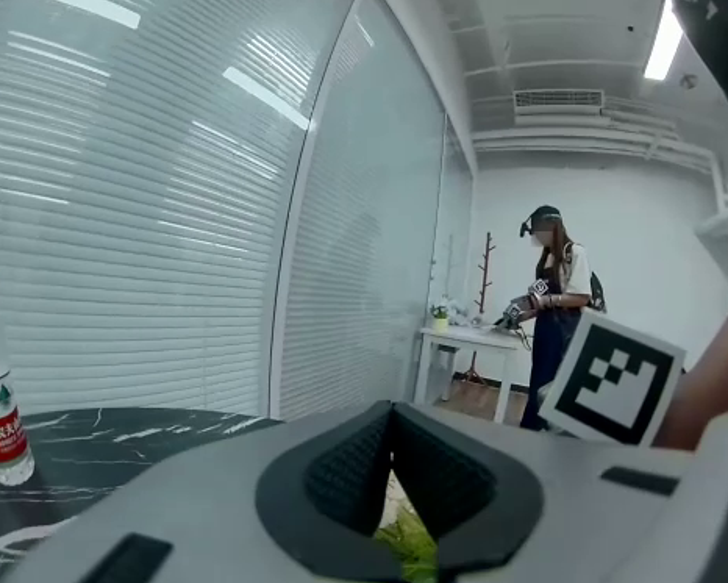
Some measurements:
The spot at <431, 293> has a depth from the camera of 5.1 feet.
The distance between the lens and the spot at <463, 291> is 7.7 feet.
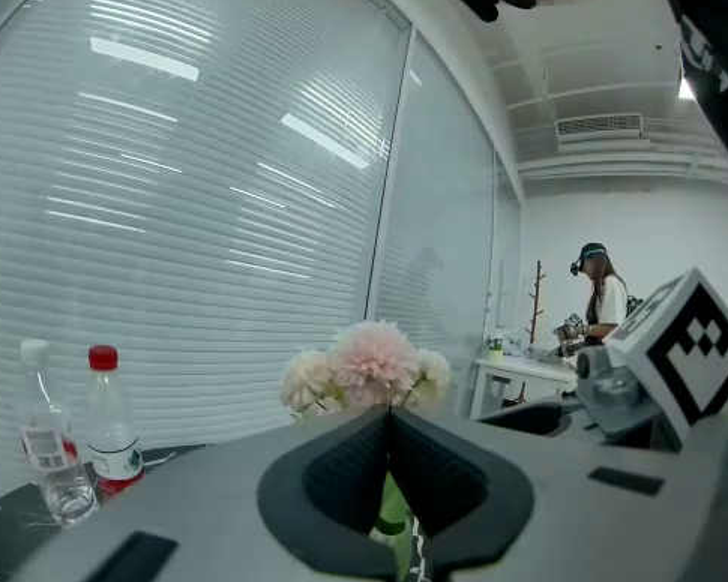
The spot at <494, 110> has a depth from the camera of 4.9 feet.
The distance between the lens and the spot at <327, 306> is 1.9 feet.
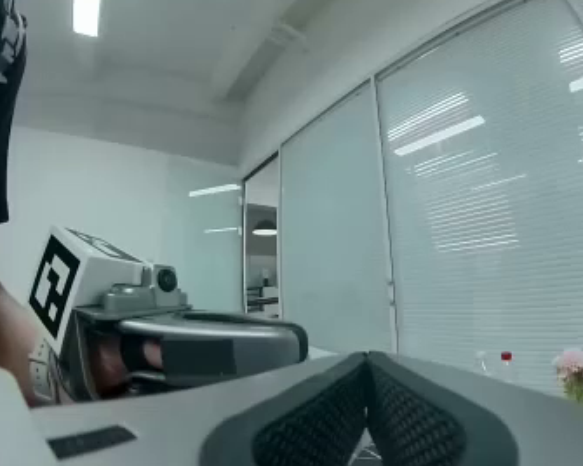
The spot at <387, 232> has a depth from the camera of 4.1 feet.
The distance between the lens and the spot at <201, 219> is 9.6 feet.
